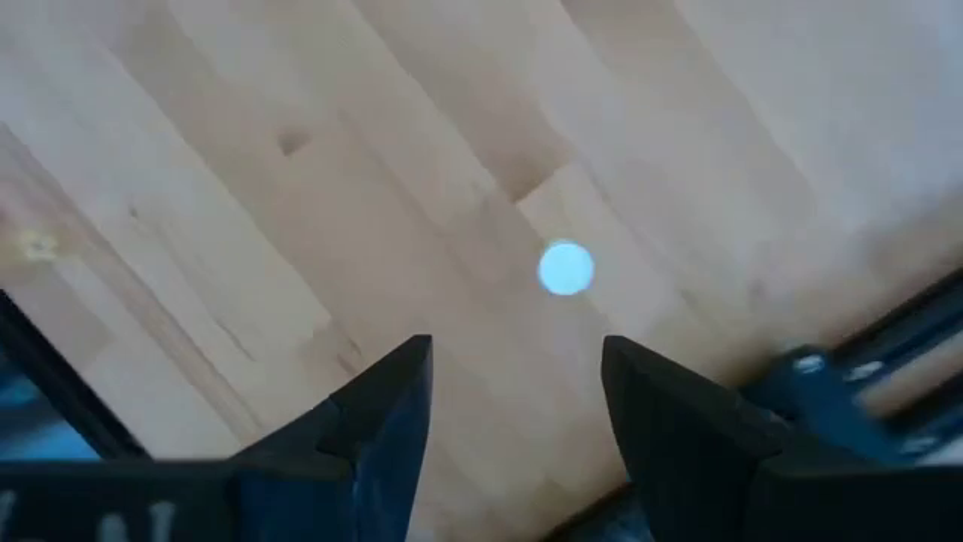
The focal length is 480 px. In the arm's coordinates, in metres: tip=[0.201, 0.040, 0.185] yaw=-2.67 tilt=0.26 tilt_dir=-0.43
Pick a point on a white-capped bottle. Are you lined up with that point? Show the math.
White-capped bottle: at (566, 268)
Going straight down, the gripper lands at: (549, 248)
Error right in the image ≈ 0.011 m
Error up in the image ≈ -0.012 m
Image right, in the arm's axes = (cos(yaw), sin(yaw)) = (cos(-2.67), sin(-2.67)) = (-0.891, -0.454)
Image up, in the arm's axes = (-sin(yaw), cos(yaw)) = (0.454, -0.891)
Move = error right · image right + error up · image up = 0.011 · (-0.891, -0.454) + (-0.012) · (0.454, -0.891) = (-0.015, 0.006) m
New position = tip + move = (0.201, 0.040) + (-0.015, 0.006) = (0.186, 0.046) m
Length of the move = √((-0.015)² + 0.006²) = 0.016 m
Lined up (within 0.02 m)? 0.016 < 0.02, so yes
